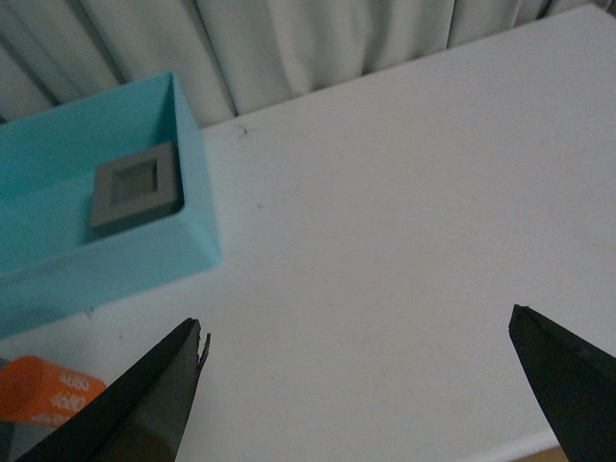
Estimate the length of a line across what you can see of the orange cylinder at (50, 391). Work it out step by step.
Physical size ≈ 5.1 cm
Endpoints: (45, 426), (55, 363)
Size in pixels = √((55 − 45)² + (426 − 363)²) = 64 px
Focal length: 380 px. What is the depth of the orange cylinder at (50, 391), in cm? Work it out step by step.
Depth = focal length × physical size / size in pixels = 380 × 5.1 / 64 = 30.3 cm
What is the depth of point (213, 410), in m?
0.336
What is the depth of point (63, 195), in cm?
51.7
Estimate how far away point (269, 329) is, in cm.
36.8
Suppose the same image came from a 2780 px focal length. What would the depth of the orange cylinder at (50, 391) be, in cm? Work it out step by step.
Depth = focal length × physical size / size in pixels = 2780 × 5.1 / 64 = 221.5 cm
